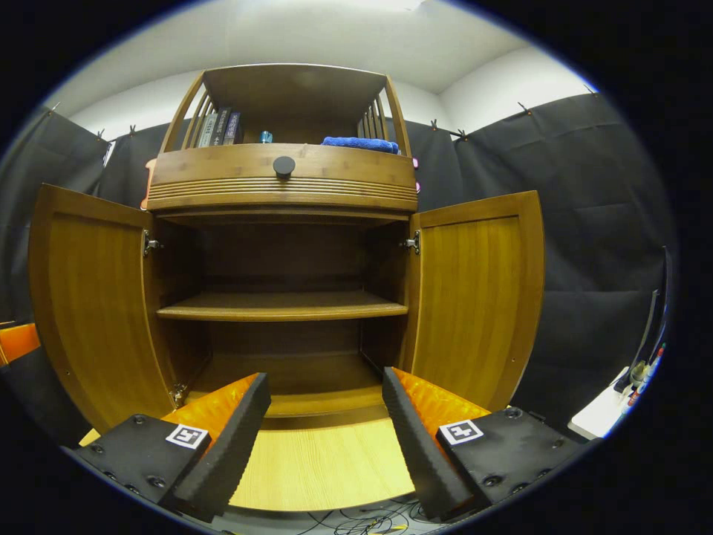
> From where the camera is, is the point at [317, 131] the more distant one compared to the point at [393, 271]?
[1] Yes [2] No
1
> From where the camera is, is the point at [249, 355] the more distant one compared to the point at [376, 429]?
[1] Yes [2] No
1
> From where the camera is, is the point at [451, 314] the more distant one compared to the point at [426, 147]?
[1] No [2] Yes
1
